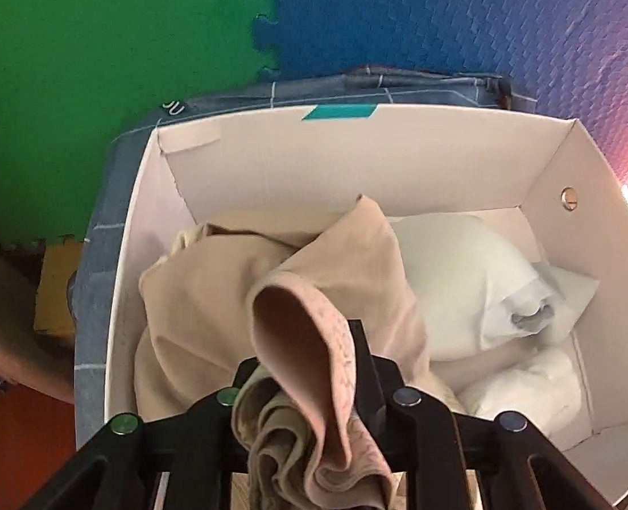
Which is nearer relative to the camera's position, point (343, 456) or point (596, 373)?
point (343, 456)

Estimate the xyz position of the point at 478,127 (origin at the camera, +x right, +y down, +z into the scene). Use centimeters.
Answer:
(11.0, -8.4, 20.4)

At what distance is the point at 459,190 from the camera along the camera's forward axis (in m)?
0.25

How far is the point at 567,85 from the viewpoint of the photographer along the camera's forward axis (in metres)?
0.34

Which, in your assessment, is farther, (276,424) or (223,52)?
(223,52)

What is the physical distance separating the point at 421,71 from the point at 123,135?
13.78 inches

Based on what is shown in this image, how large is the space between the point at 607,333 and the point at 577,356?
0.122 ft

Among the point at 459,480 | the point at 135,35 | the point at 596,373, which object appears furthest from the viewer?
the point at 135,35

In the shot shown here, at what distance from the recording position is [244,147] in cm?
20.0

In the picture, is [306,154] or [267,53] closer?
[306,154]

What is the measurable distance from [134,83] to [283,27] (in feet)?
0.59

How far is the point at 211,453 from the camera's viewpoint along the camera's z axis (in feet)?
0.21

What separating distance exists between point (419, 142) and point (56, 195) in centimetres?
55.3

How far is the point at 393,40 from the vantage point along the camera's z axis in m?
0.31

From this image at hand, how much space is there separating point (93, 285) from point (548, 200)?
0.39 meters

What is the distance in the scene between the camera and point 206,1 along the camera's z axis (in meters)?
0.26

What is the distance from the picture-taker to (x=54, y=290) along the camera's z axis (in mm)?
520

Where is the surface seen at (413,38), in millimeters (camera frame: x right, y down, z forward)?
(105, -224, 305)

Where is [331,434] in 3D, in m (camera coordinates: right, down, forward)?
(0.004, 0.039, 0.069)

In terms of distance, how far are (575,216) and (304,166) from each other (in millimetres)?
213

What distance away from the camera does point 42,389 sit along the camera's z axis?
1.437 feet

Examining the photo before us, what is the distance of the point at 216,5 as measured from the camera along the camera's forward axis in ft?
0.86

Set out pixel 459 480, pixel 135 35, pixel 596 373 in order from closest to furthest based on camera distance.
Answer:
1. pixel 459 480
2. pixel 596 373
3. pixel 135 35
